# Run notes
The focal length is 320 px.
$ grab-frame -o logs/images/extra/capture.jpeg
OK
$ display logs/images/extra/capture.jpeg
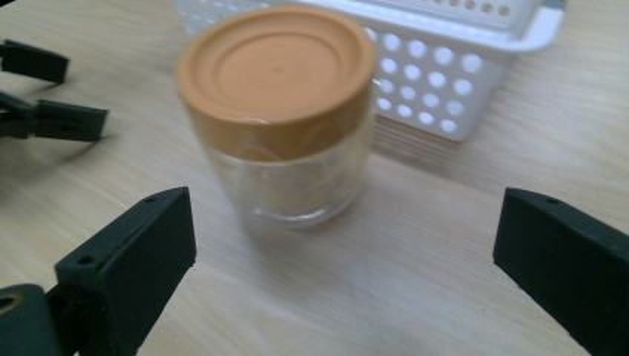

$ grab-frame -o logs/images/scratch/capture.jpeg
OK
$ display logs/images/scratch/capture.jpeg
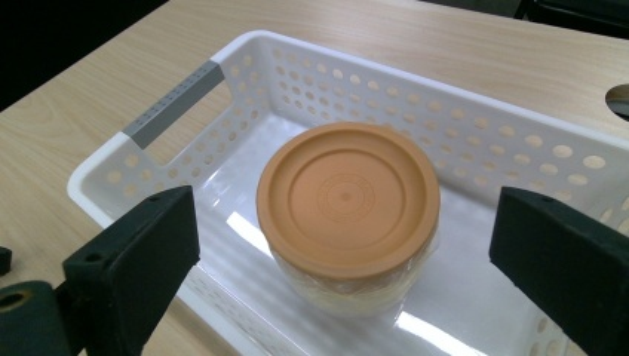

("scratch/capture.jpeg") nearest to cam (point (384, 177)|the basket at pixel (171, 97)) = point (384, 177)
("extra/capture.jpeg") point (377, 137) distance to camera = 21.4 cm
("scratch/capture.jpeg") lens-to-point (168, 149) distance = 29.3 cm
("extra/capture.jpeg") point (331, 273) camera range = 16.0 cm
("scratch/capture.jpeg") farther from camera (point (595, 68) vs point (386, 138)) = point (595, 68)
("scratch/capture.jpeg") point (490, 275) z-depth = 19.6 cm
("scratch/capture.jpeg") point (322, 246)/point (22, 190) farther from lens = point (22, 190)
